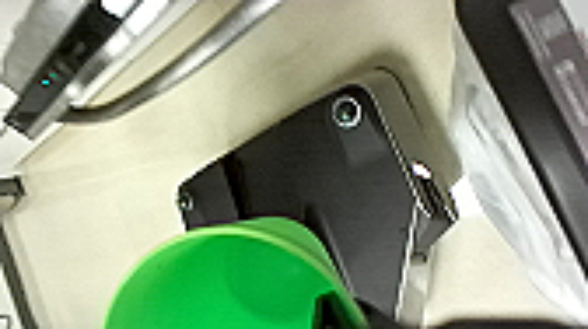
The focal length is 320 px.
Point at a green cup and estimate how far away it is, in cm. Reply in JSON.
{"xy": [239, 274], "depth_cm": 16.9}
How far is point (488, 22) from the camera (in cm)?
19.2
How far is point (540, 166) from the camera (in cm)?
20.0
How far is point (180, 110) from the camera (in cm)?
123.4
